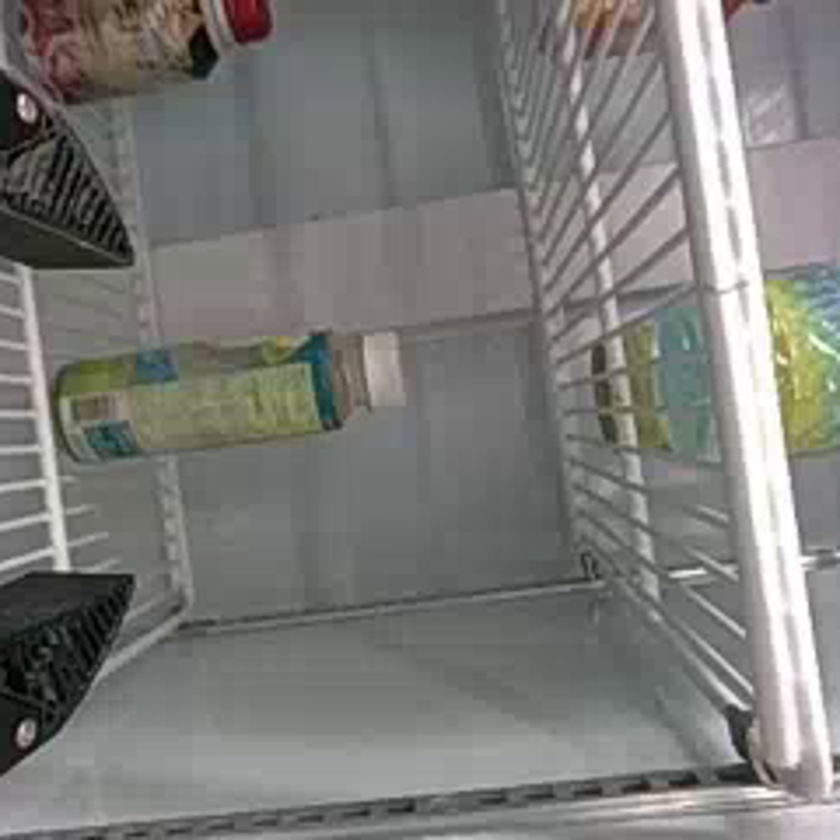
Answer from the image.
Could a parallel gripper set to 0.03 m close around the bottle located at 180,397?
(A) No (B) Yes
(A)
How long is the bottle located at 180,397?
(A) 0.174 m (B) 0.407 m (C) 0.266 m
(A)
